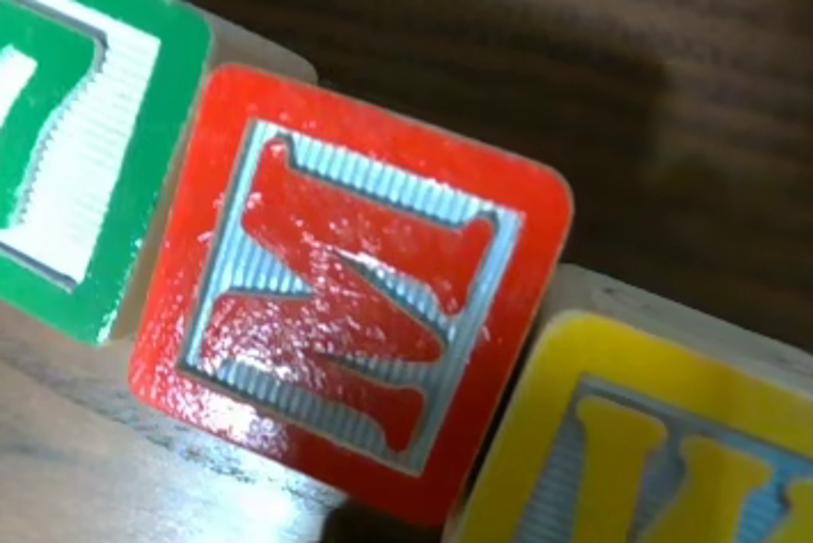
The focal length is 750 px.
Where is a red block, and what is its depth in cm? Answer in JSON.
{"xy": [346, 287], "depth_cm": 5.9}
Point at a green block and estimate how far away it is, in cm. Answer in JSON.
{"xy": [26, 129], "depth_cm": 6.3}
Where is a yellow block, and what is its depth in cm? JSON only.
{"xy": [690, 530], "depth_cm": 5.5}
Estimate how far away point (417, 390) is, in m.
0.059
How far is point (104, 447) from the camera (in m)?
0.104
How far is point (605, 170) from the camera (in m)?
0.080
